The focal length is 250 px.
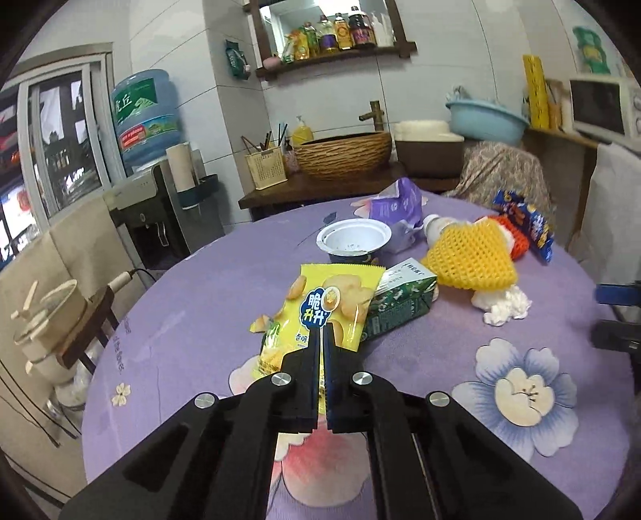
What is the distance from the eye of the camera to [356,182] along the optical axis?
2.506ft

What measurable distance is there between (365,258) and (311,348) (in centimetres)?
19.5

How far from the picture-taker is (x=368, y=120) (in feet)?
3.286

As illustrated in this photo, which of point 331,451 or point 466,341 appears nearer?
point 331,451

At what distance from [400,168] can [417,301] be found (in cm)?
76.0

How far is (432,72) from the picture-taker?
788 millimetres

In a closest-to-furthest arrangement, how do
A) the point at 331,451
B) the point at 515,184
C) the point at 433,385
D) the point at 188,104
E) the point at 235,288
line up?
the point at 331,451, the point at 433,385, the point at 235,288, the point at 515,184, the point at 188,104

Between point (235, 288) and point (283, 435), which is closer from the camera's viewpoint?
point (283, 435)

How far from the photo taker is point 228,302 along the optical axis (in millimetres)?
325

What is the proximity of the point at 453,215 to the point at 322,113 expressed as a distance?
93.9 cm

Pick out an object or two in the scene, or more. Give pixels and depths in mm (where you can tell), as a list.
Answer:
- green drink carton [397,306]: 217 mm
- purple bag [395,206]: 414 mm
- empty white cup [353,240]: 339 mm
- yellow foam fruit net [469,260]
- yellow chip bag [325,308]: 199 mm

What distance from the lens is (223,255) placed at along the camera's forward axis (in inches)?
17.23

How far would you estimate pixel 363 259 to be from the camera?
283mm

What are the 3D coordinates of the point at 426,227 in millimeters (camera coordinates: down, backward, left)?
(-57, -322, -148)

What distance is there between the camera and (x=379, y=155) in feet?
2.544

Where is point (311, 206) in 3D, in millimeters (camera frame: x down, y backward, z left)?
(-147, -572, 25)

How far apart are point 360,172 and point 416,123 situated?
26.6cm

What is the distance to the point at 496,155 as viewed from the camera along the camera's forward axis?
22.80 inches
